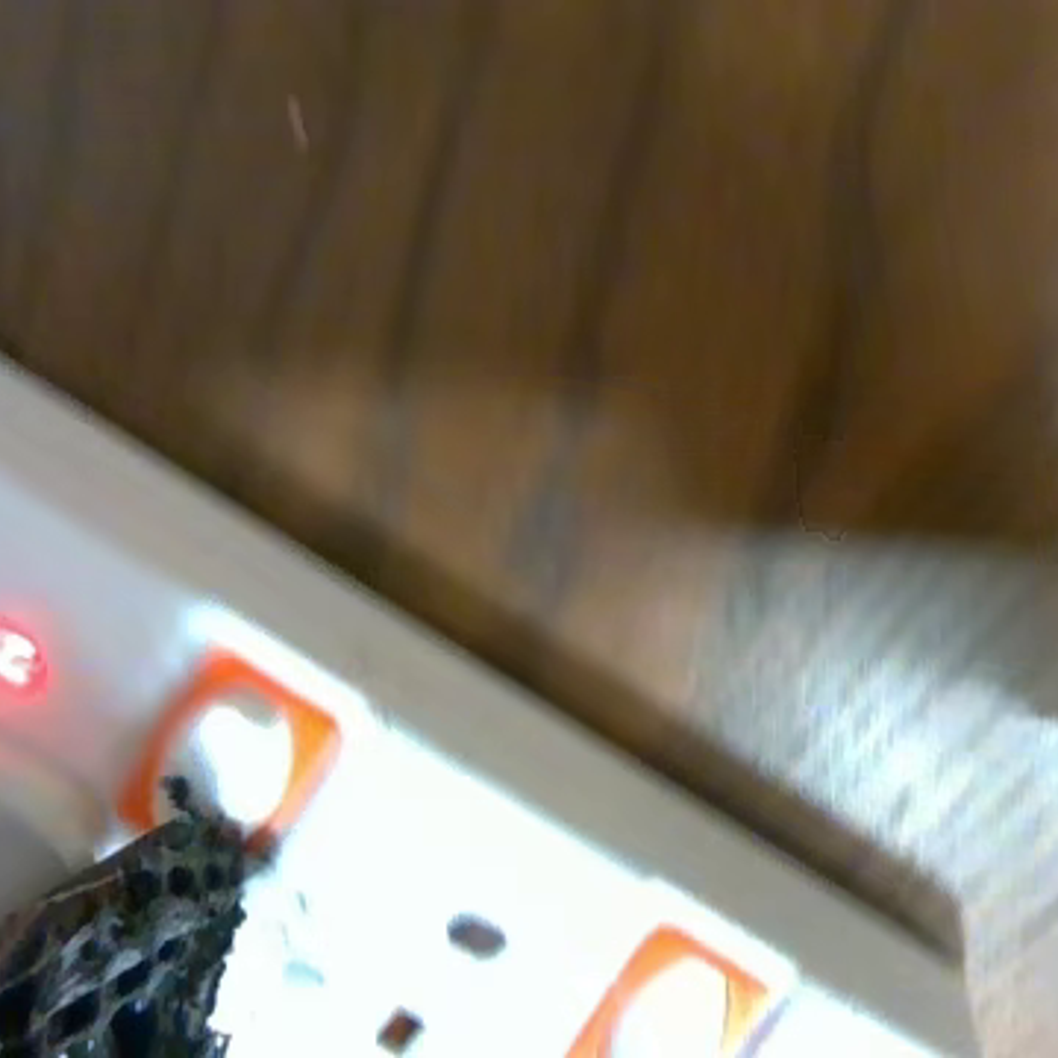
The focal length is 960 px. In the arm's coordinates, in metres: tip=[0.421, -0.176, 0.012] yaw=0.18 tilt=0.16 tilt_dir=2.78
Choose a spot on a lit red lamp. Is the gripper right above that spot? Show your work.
Lit red lamp: pixel (1, 653)
Where the gripper would land: (659, 823)
Offset right in the image ≈ -0.064 m
Offset up in the image ≈ 0.021 m
Image right, in the arm's axes = (cos(yaw), sin(yaw)) = (cos(0.18), sin(0.18)) = (0.984, 0.179)
Image up, in the arm's axes = (-sin(yaw), cos(yaw)) = (-0.179, 0.984)
Move = offset right × image right + offset up × image up = -0.064 × (0.984, 0.179) + 0.021 × (-0.179, 0.984) = (-0.067, 0.009) m
Target = tip + move = (0.421, -0.176) + (-0.067, 0.009) = (0.354, -0.167) m
Length of the move = √((-0.067)² + 0.009²) = 0.068 m
Lined up (within 0.02 m)? 0.068 ≥ 0.02, so no
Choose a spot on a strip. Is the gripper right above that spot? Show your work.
Strip: pixel (398, 856)
Where the gripper would land: (659, 823)
Offset right in the image ≈ -0.025 m
Offset up in the image ≈ 0.001 m
Image right, in the arm's axes = (cos(yaw), sin(yaw)) = (cos(0.18), sin(0.18)) = (0.984, 0.179)
Image up, in the arm's axes = (-sin(yaw), cos(yaw)) = (-0.179, 0.984)
Move = offset right × image right + offset up × image up = -0.025 × (0.984, 0.179) + 0.001 × (-0.179, 0.984) = (-0.025, -0.003) m
Target = tip + move = (0.421, -0.176) + (-0.025, -0.003) = (0.396, -0.179) m
Length of the move = √((-0.025)² + (-0.003)²) = 0.025 m
Lined up (within 0.02 m)? 0.025 ≥ 0.02, so no
